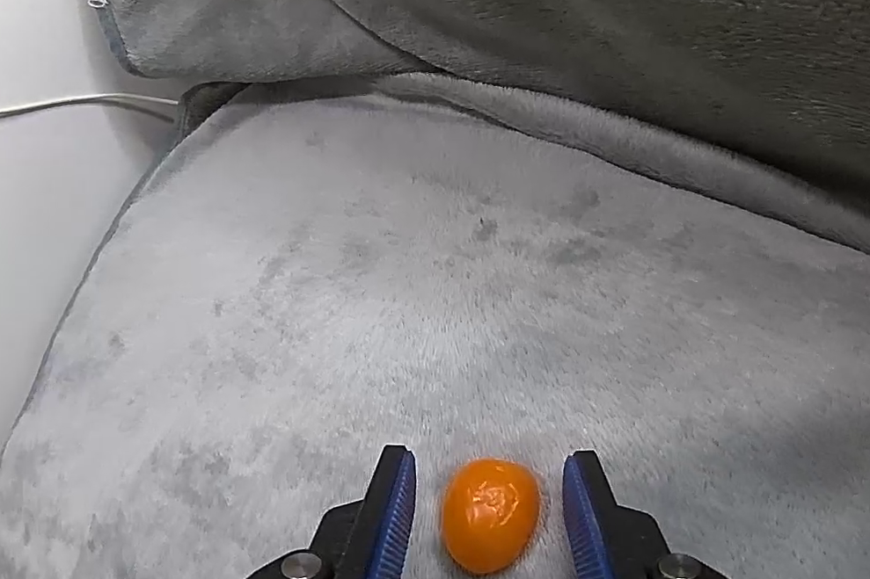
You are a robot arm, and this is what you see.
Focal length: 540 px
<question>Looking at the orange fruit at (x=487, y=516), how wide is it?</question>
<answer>0.9 inches</answer>
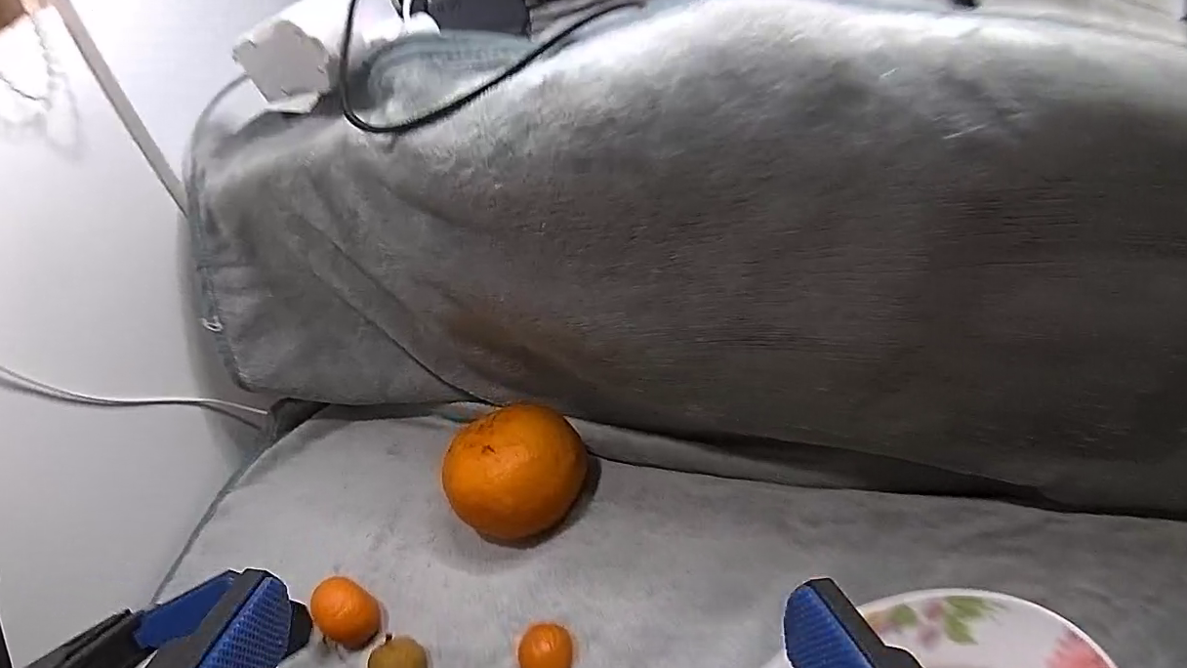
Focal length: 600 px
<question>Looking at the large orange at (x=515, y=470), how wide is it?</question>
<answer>2.8 inches</answer>
